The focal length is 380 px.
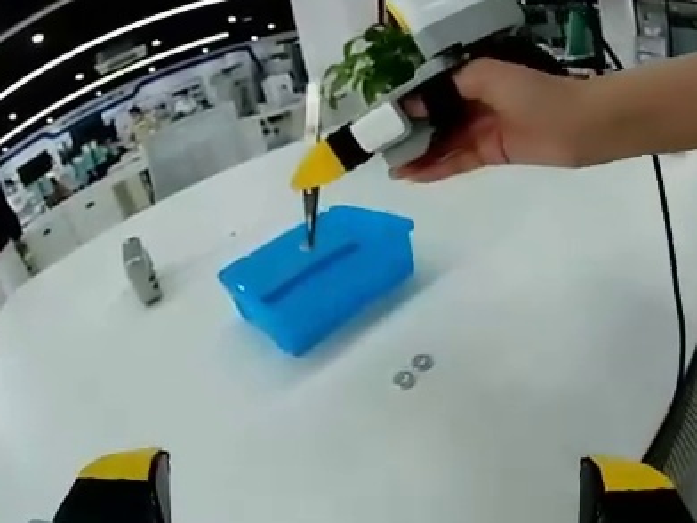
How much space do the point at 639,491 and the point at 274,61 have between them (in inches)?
229.47

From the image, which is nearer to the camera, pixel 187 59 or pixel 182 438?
pixel 182 438

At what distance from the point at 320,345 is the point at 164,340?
0.645ft

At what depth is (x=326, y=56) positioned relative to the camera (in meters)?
3.23

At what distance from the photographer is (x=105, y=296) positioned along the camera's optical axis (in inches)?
21.05

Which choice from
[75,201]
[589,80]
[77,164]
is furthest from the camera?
[77,164]

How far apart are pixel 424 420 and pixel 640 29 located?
719.7 cm

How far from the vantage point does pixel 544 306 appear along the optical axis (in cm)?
28.4

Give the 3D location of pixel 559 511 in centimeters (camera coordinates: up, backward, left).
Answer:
(-13.4, -14.4, -11.0)

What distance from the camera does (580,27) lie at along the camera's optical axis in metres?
1.32

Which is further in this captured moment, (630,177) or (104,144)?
(104,144)

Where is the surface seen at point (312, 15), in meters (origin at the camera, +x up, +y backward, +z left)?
(2.422, -3.106, 0.404)

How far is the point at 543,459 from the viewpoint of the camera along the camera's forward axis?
0.573ft

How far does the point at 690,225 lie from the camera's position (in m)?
0.32

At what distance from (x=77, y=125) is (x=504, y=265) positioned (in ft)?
18.48

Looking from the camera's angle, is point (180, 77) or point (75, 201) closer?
point (75, 201)

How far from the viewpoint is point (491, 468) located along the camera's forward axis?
182 mm

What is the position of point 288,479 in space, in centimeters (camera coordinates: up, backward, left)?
(-13.9, -21.0, 4.1)

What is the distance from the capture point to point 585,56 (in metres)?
1.41

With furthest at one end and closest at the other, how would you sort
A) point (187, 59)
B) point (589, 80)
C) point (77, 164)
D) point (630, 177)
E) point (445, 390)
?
point (187, 59), point (77, 164), point (630, 177), point (445, 390), point (589, 80)

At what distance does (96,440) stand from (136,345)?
0.14 meters

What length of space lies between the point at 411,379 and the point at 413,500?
9.5 cm

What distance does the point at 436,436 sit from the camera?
0.697 ft
